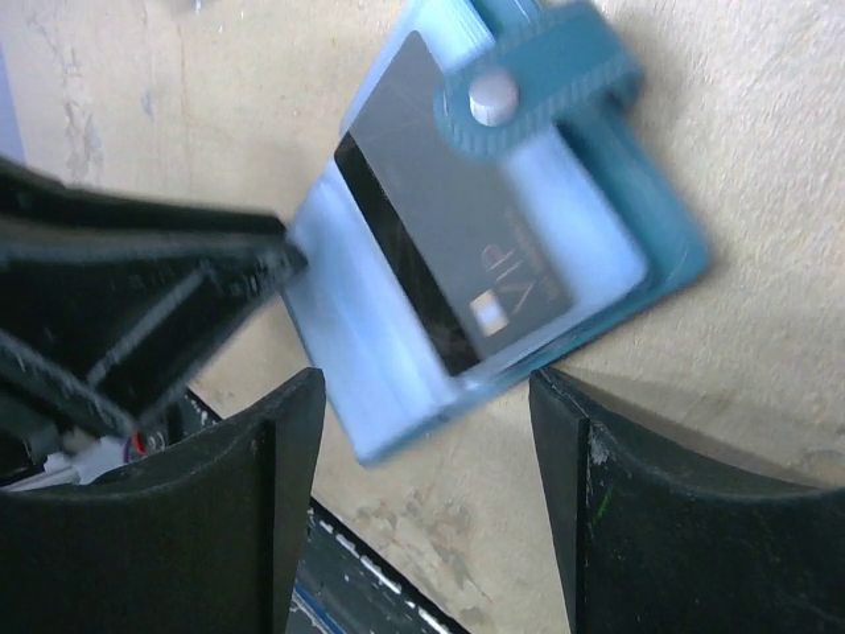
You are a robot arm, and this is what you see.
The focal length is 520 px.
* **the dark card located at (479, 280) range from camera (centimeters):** 14
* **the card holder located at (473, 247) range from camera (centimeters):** 14
